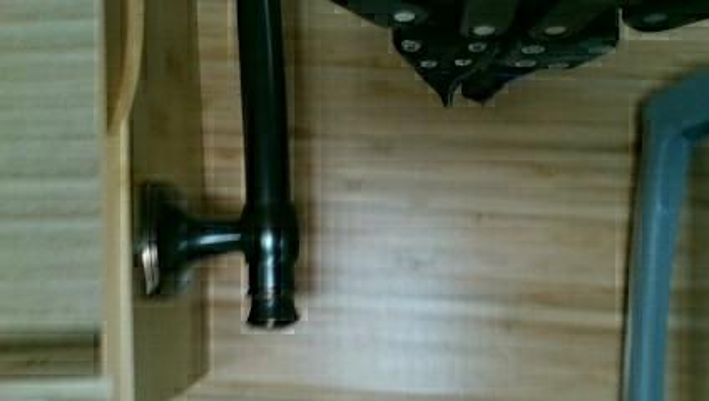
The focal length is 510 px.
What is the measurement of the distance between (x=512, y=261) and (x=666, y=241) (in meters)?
0.078

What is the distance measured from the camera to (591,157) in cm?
29.6

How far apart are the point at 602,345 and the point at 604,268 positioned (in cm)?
4.2

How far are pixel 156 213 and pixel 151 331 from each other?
2.05 inches

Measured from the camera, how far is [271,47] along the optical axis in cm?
25.0

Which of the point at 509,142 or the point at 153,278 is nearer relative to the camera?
the point at 153,278

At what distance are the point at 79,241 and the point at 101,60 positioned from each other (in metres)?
0.128

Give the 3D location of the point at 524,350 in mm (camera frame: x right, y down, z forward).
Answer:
(90, 86, 288)

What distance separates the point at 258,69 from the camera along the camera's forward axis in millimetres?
247

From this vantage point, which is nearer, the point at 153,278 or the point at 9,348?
the point at 153,278

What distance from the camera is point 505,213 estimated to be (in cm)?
29.6

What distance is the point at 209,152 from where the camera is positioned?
30.7 cm

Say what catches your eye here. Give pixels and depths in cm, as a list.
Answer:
- handle (263, 126): 24.4 cm

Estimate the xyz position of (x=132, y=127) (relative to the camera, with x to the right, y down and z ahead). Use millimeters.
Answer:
(-98, -29, 221)

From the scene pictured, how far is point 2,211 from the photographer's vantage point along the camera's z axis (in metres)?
0.305

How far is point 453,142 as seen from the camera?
301mm

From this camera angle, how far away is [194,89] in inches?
11.87
